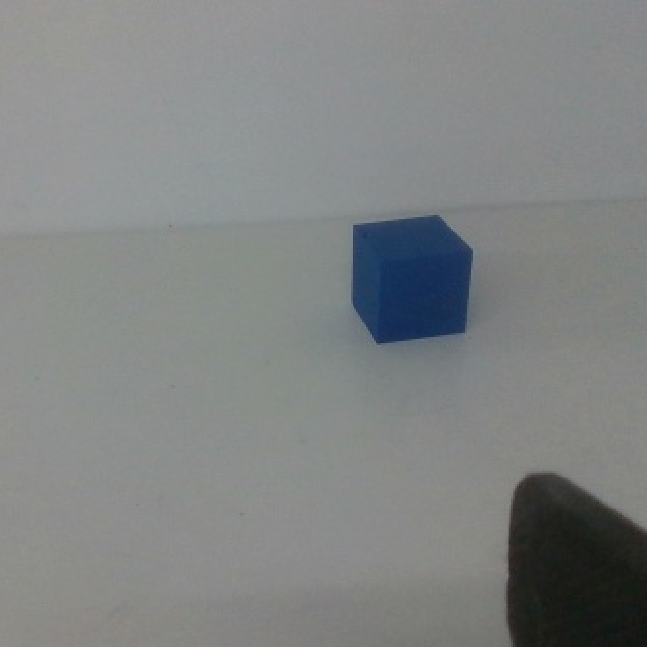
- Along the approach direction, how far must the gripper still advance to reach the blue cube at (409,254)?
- 34.4 centimetres
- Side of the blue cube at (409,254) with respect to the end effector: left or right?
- Right
